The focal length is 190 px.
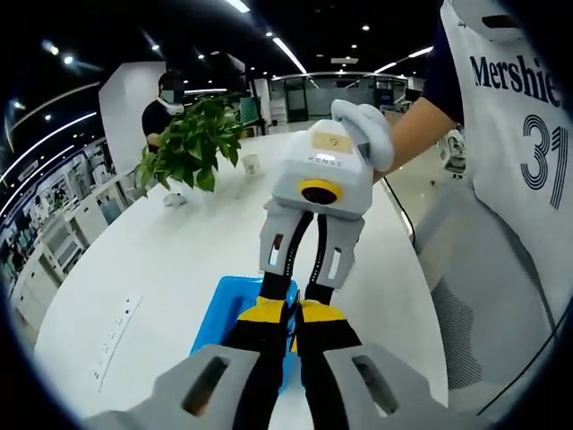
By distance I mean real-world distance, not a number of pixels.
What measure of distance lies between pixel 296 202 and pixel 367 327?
218 mm

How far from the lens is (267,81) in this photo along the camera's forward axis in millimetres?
5030

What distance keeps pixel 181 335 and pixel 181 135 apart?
0.51 meters

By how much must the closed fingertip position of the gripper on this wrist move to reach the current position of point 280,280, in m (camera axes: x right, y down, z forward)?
(-0.011, -0.005, 0.032)

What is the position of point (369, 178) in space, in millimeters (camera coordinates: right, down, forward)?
(48, -22, 106)

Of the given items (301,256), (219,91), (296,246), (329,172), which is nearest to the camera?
(329,172)

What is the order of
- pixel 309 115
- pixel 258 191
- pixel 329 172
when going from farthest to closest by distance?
pixel 309 115, pixel 258 191, pixel 329 172

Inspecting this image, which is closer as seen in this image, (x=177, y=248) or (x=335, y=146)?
(x=335, y=146)

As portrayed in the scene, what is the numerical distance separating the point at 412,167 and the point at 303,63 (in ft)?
14.56

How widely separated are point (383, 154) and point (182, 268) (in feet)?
1.42

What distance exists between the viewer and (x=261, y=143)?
4.321 feet

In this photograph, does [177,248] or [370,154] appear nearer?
[370,154]

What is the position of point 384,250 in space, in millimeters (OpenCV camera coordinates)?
(192, 71, 343)

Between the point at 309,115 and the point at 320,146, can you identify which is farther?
the point at 309,115

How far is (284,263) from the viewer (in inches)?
5.96

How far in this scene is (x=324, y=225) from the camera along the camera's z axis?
15.9 cm

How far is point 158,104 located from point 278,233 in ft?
4.74

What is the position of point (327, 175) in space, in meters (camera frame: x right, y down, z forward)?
(0.021, -0.022, 0.102)

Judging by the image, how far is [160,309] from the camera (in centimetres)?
27.4

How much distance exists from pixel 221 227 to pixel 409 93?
16.295 feet

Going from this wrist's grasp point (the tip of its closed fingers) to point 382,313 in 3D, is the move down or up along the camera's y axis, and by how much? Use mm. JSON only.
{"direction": "down", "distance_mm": 92}

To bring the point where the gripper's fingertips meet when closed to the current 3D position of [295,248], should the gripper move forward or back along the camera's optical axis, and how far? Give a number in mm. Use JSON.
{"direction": "forward", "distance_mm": 45}

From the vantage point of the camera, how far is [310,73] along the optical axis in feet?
15.55

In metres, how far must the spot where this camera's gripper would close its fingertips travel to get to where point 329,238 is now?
0.06

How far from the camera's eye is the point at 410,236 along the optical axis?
0.36m

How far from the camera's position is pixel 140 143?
7.109 ft

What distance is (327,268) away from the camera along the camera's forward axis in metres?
0.14
